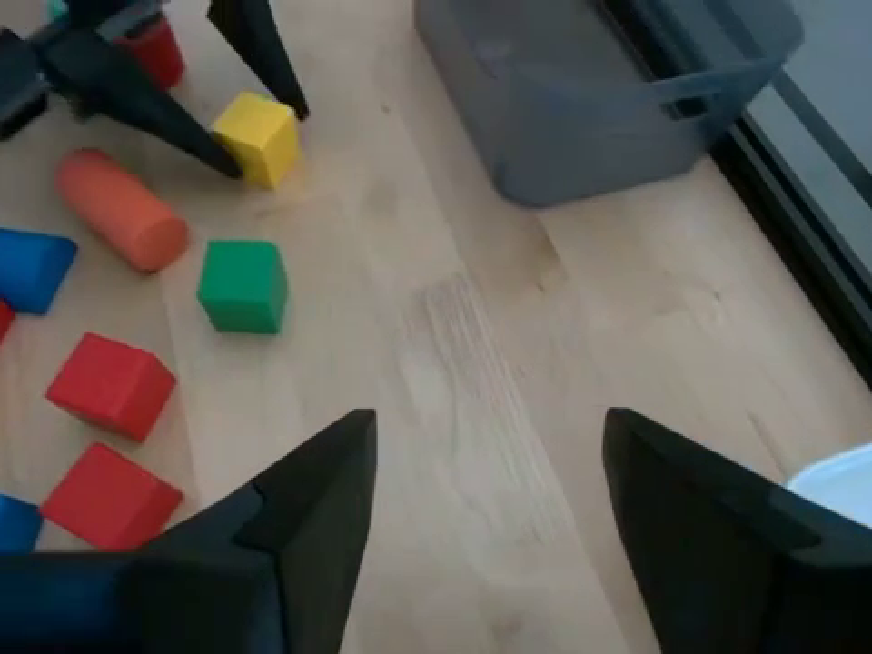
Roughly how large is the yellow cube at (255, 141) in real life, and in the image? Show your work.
Actual size ≈ 3.6 cm
Opposite edges: (239, 162), (286, 106)
Size in pixels = √((286 - 239)² + (162 - 106)²) = 73 px
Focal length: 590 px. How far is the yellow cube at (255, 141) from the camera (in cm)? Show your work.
Distance = focal length × actual size / size in pixels = 590 × 3.6 / 73 = 29.1 cm
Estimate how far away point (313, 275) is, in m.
0.28
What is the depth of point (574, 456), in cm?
25.1
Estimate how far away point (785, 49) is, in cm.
25.5
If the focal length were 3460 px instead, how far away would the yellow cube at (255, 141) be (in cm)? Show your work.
Distance = focal length × actual size / size in pixels = 3460 × 3.6 / 73 = 170.6 cm
